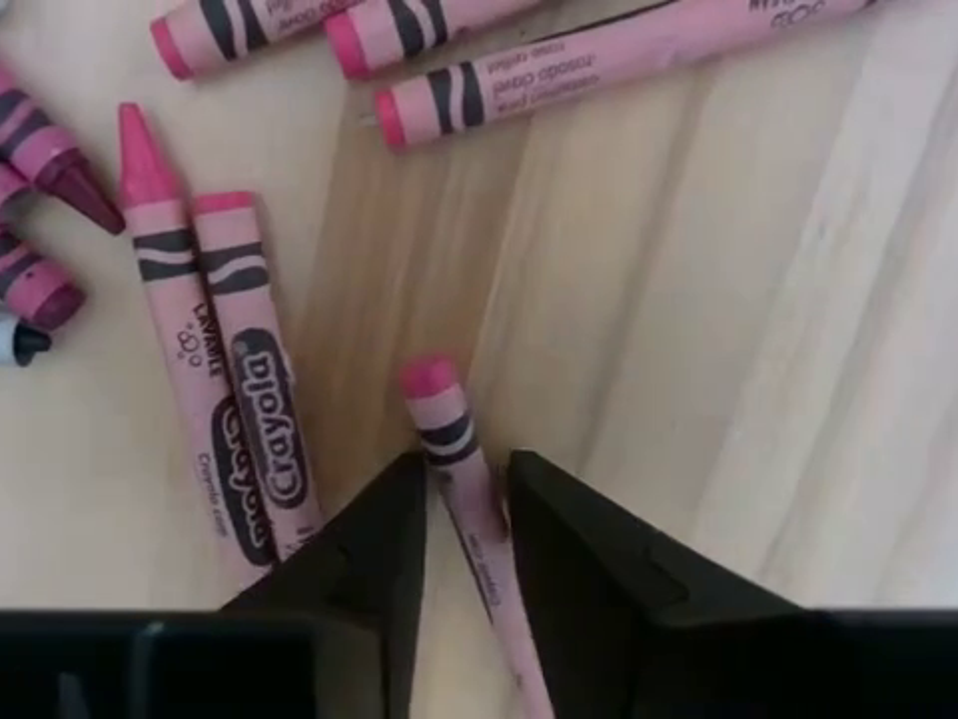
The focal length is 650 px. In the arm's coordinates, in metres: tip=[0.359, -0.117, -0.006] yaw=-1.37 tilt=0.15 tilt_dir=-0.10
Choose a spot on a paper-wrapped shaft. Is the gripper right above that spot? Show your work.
Paper-wrapped shaft: pixel (464, 498)
Where the gripper would land: (476, 474)
Error right in the image ≈ -0.002 m
Error up in the image ≈ -0.002 m
Image right, in the arm's axes = (cos(yaw), sin(yaw)) = (cos(-1.37), sin(-1.37)) = (0.199, -0.980)
Image up, in the arm's axes = (-sin(yaw), cos(yaw)) = (0.980, 0.199)
Move = error right * image right + error up * image up = -0.002 * (0.199, -0.980) + (-0.002) * (0.980, 0.199) = (-0.002, 0.002) m
Goal = tip + move = (0.359, -0.117) + (-0.002, 0.002) = (0.357, -0.115) m
Length of the move = sqrt((-0.002)^2 + 0.002^2) = 0.003 m
Lined up (within 0.02 m)? 0.003 < 0.02, so yes
